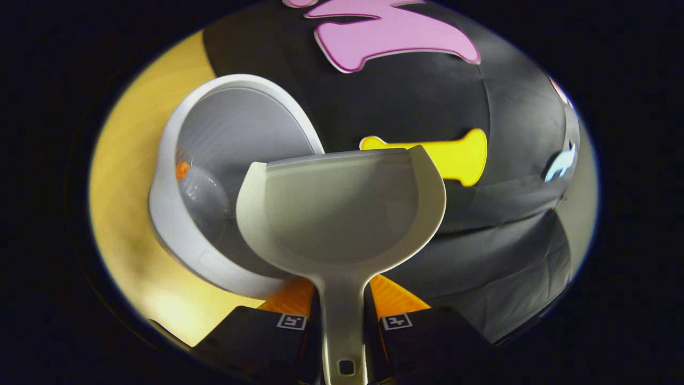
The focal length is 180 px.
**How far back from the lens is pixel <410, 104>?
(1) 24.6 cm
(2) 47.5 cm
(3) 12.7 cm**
1

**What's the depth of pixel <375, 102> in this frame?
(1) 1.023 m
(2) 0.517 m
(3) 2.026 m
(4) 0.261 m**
4

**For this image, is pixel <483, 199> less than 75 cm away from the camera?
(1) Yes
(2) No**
1

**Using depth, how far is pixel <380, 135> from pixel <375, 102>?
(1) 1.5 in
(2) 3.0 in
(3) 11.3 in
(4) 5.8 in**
2

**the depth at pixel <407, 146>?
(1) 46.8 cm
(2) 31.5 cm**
2

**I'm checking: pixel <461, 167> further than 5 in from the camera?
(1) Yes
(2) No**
1

